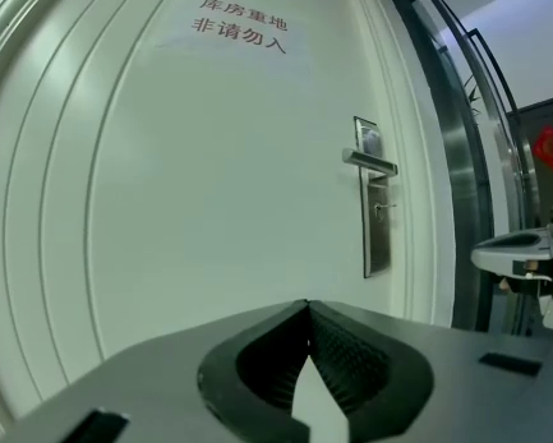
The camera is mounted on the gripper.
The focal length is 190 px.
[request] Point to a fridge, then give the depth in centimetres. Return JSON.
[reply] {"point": null, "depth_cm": null}
